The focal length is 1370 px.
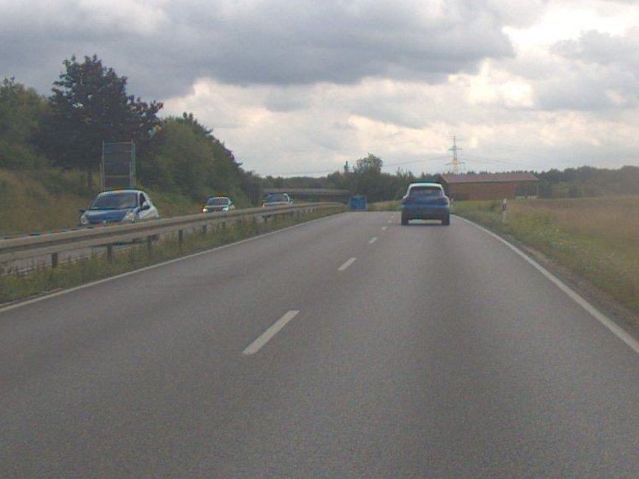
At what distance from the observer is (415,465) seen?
750 cm

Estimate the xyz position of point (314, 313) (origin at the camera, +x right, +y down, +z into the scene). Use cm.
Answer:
(-5, 83, 1629)

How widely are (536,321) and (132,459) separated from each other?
7.98 metres

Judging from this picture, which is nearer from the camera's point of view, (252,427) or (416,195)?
(252,427)

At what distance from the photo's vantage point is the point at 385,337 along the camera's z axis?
13.7 meters

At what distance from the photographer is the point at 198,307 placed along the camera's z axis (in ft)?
56.7

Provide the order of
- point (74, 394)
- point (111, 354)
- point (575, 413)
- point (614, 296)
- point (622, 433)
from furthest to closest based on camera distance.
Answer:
1. point (614, 296)
2. point (111, 354)
3. point (74, 394)
4. point (575, 413)
5. point (622, 433)

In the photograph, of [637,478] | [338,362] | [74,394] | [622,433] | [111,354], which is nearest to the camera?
[637,478]

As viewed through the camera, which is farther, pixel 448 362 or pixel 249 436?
pixel 448 362

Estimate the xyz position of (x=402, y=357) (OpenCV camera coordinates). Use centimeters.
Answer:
(74, 100, 1215)

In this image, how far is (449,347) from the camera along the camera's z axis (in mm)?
12829

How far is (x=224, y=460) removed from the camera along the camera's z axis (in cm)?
772

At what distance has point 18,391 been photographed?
421 inches

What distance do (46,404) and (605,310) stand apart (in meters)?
8.26

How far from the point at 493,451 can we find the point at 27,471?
2.56 metres

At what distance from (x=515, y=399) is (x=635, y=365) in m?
1.97

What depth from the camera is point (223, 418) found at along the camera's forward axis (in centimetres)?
911

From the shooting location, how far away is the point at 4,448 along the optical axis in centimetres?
837

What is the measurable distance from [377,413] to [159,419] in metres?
1.42

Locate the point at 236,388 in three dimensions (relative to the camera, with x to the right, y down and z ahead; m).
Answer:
(-0.60, 1.05, 10.41)

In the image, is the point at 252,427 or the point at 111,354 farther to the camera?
the point at 111,354

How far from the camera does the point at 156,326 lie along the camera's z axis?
15.3m

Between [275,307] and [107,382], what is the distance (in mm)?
6135
